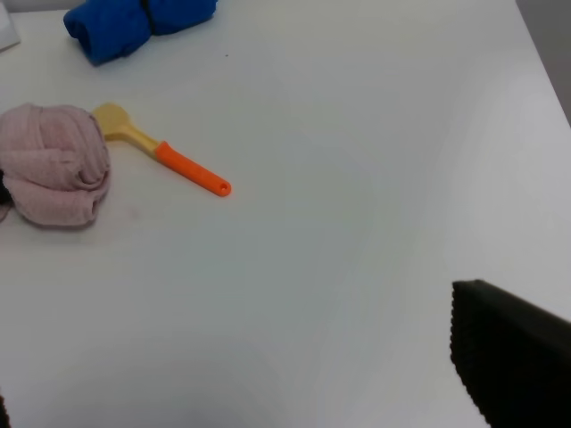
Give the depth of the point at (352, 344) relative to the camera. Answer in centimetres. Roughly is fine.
34

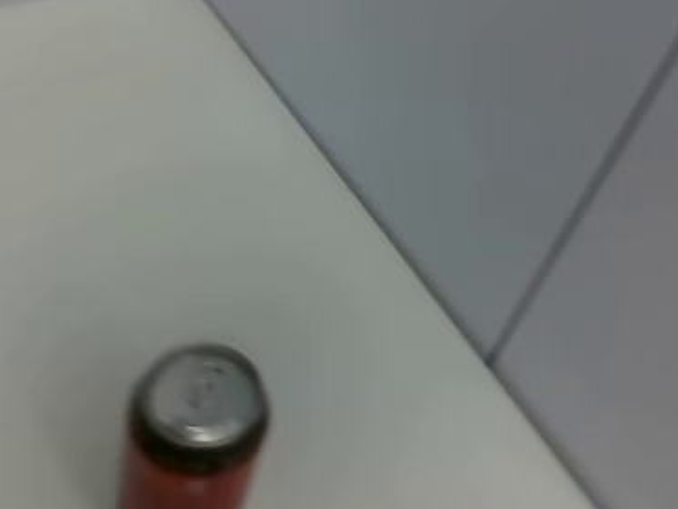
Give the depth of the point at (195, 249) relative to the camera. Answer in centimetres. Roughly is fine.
69

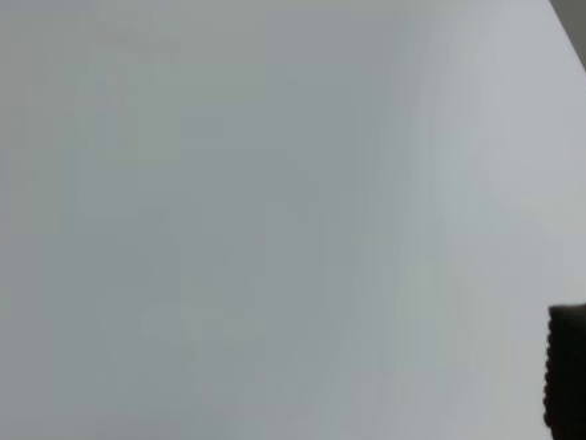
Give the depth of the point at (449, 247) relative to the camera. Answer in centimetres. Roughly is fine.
40

